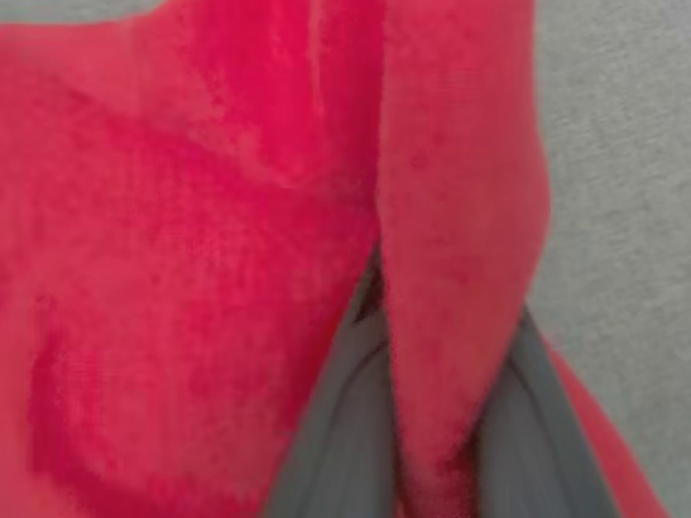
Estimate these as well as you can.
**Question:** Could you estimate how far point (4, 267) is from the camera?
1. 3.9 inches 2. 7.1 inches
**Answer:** 2.

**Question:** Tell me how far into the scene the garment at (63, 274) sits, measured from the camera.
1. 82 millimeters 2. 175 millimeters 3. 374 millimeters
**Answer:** 2.

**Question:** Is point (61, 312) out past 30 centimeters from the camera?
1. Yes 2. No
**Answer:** 2.

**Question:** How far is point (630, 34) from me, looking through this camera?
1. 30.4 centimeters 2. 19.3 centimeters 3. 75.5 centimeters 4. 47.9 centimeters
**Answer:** 2.

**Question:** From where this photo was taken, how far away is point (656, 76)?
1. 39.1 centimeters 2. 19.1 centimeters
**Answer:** 2.

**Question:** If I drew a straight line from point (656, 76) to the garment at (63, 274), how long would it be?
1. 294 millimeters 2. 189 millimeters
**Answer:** 2.

